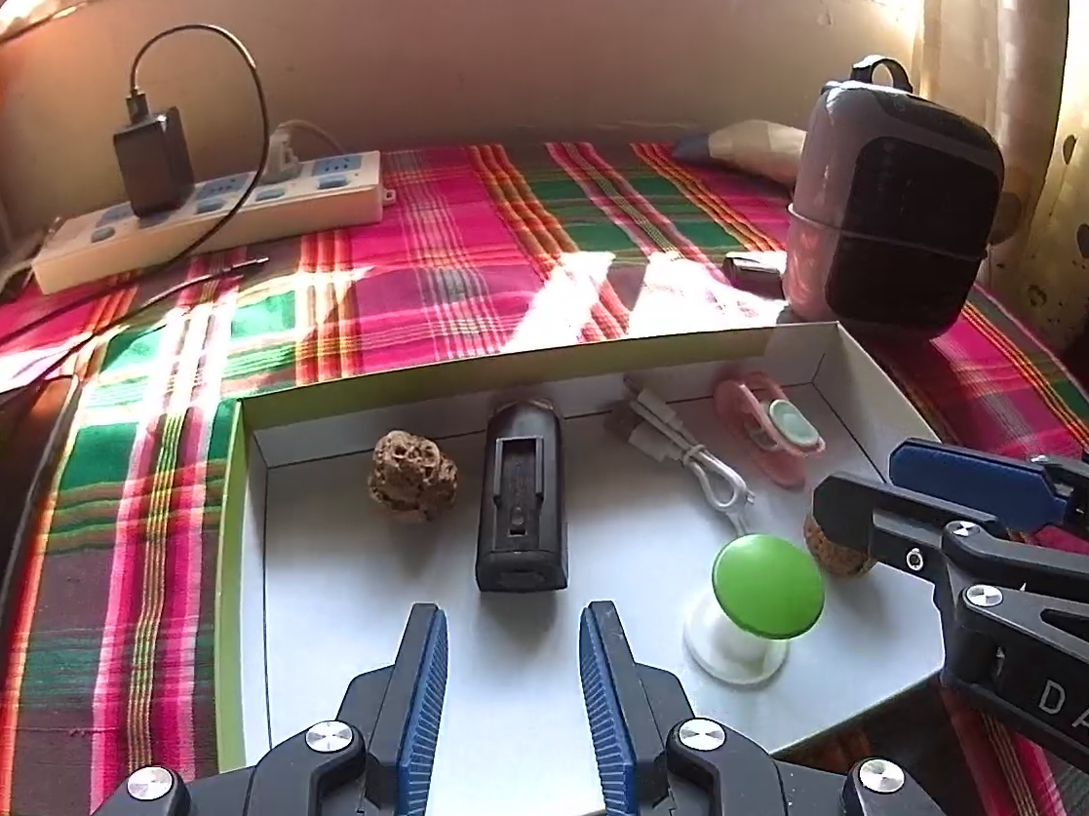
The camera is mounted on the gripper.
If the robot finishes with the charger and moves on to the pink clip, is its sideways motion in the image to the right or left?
Right.
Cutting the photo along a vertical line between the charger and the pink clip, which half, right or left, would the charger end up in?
Left.
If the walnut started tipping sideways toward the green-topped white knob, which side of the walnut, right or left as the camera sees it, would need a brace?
Right.
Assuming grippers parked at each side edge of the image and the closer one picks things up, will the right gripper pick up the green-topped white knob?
Yes.
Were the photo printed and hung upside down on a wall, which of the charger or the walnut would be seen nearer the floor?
The charger.
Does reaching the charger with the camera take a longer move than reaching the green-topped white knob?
Yes.
